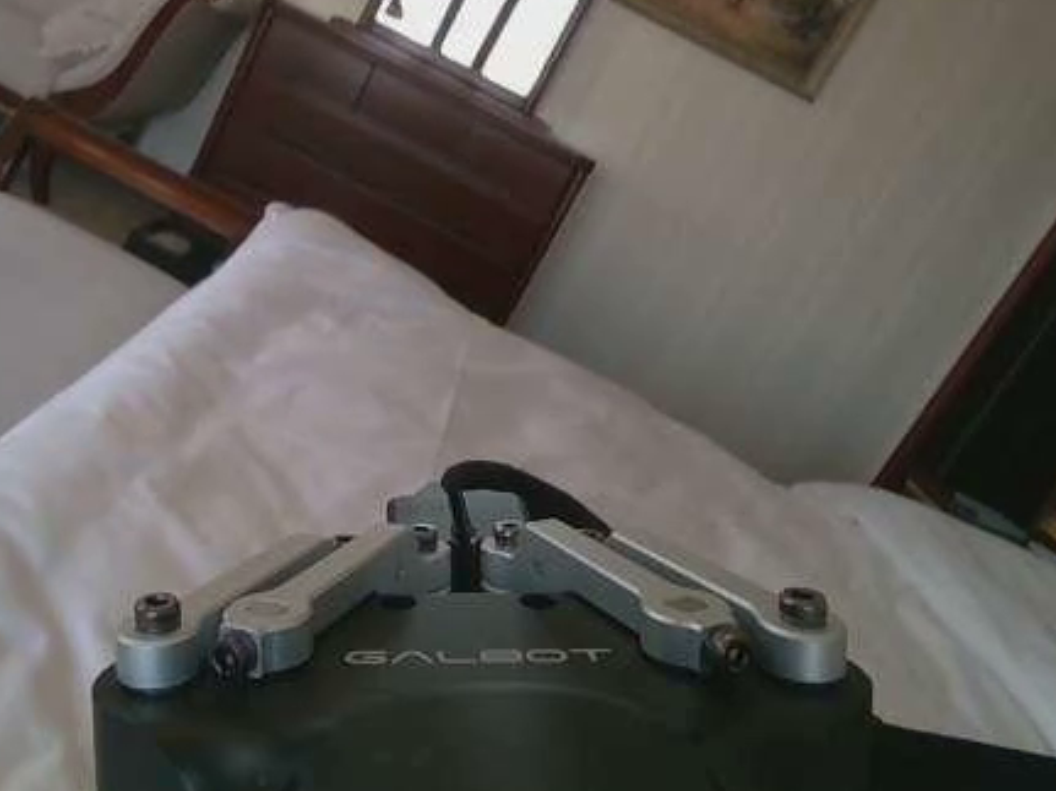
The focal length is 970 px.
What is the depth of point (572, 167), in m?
2.94
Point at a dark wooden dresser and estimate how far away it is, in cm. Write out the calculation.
Pixel: (329, 123)
Edge pixels: (234, 81), (551, 235)
Span in pixels = √((551 - 234)² + (235 - 81)²) = 352 px
Real span ≈ 109.1 cm
Distance = focal length × real span / span in pixels = 970 × 109.1 / 352 = 300.6 cm
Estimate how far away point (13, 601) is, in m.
0.52
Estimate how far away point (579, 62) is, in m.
3.31
